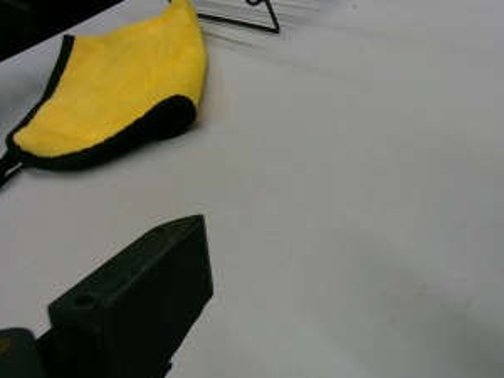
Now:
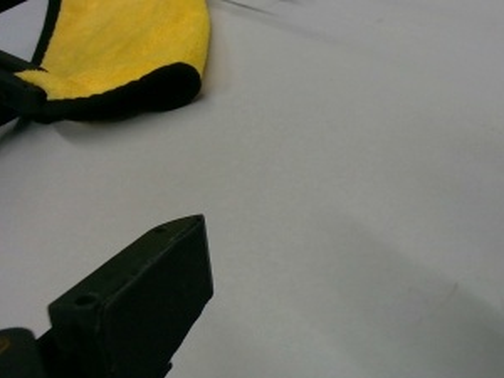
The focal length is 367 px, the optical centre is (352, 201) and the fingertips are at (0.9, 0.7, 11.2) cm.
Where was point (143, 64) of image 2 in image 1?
[145, 99]
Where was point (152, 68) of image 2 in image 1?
[153, 103]
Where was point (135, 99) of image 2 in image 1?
[139, 133]
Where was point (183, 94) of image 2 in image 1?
[182, 124]
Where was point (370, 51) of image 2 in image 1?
[355, 79]
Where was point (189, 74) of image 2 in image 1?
[186, 105]
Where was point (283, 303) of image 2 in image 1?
[271, 308]
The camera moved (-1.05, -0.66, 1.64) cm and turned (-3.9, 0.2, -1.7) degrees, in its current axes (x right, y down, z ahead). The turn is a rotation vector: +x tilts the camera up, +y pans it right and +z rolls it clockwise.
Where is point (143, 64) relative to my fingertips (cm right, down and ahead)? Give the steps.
Same point in image 1: (145, 99)
Lens distortion: small
With the camera's turn undone = (145, 99) rotated by (3.9, -0.2, 1.7) degrees = (142, 65)
Disparity in x = 142 - 143 = -1 px, too small to triangulate
Depth by eye ≈ 26.4 cm
Right of the camera ≈ -15.2 cm
Down from the camera ≈ -10.0 cm
Offset = (right, down, depth) - fingertips = (-15.2, -10.0, 26.4) - (0.9, 0.7, 11.2) = (-16.1, -10.7, 15.2) cm
If I closed now, would that point be between the fingertips? no
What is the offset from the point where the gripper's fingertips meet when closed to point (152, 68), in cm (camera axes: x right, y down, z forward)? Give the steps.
Same point in image 1: (153, 103)
Lens distortion: small
With the camera's turn undone = (153, 103) rotated by (3.9, -0.2, 1.7) degrees = (150, 69)
Disparity in x = 150 - 152 = -2 px, too small to triangulate
Depth by eye ≈ 25.8 cm
Right of the camera ≈ -14.2 cm
Down from the camera ≈ -9.5 cm
Offset = (right, down, depth) - fingertips = (-14.2, -9.5, 25.8) - (0.9, 0.7, 11.2) = (-15.1, -10.2, 14.6) cm
If I closed now, would that point be between the fingertips? no
